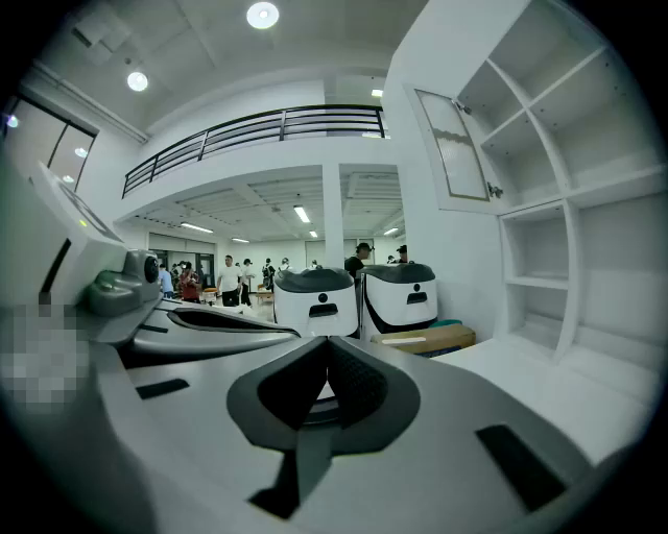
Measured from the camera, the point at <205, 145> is 6.6 ft away.
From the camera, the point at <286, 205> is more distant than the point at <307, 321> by 8.8 ft.
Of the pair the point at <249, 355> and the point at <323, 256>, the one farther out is the point at <323, 256>.
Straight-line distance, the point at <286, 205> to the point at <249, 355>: 12.7 ft.
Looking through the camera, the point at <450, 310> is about 3.4 ft away.
